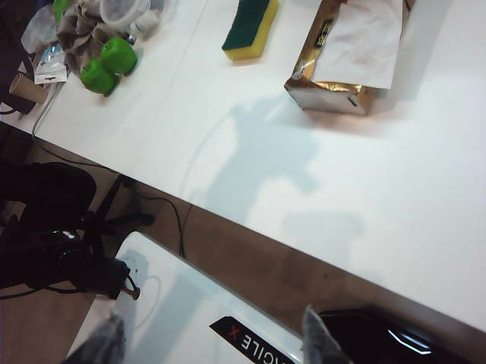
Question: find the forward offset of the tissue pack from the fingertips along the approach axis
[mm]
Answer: 341

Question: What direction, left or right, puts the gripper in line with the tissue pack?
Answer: right

